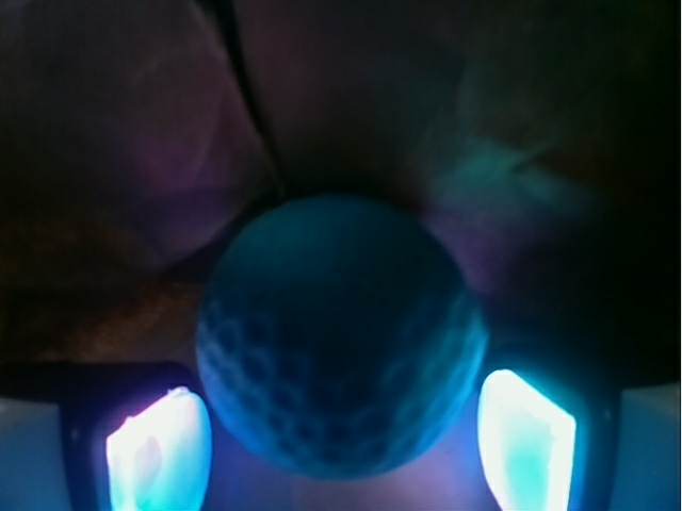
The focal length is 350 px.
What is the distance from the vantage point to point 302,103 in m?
0.07

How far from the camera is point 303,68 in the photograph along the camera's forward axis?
0.227 ft

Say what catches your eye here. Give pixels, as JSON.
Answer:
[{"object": "blue ball", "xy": [341, 340]}]
